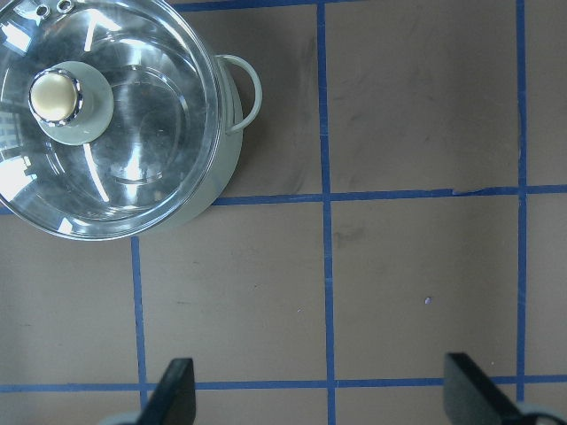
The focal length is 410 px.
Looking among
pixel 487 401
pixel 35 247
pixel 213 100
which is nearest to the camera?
pixel 487 401

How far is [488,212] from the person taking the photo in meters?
0.494

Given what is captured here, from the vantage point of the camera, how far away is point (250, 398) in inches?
20.70

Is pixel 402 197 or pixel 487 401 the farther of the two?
pixel 402 197

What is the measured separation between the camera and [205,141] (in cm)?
37.8

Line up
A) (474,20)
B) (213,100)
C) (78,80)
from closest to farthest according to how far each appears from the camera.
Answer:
(78,80) < (213,100) < (474,20)

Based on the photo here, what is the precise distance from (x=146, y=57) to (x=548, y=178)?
475mm

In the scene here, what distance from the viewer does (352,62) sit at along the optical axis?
19.22 inches

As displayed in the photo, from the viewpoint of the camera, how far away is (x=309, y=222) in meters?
0.506

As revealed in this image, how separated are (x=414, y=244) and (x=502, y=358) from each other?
0.593 ft

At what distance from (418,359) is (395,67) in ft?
1.177

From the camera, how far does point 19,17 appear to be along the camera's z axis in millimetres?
377

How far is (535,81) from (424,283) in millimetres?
273

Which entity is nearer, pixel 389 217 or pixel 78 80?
pixel 78 80

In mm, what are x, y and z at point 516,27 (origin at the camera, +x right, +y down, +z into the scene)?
(267, -214, 476)

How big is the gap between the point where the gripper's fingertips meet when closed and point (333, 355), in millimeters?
381

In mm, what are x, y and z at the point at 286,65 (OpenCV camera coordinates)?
(-3, -173, 492)

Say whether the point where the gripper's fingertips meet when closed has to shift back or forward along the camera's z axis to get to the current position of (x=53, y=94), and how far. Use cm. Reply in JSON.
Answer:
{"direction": "forward", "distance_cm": 15.3}

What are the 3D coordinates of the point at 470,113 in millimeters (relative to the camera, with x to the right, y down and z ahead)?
(216, -114, 486)

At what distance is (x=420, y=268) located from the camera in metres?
0.503

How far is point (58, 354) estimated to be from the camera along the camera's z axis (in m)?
0.534

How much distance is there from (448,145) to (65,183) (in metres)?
0.426

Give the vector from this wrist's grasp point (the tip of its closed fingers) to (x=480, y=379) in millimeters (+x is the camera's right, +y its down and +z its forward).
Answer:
(48, -8, -35)

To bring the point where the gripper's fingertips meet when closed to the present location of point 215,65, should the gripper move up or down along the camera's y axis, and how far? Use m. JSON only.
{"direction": "up", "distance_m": 0.192}

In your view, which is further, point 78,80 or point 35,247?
point 35,247

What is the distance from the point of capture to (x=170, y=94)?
42.1cm

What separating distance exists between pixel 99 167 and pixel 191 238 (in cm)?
14.4
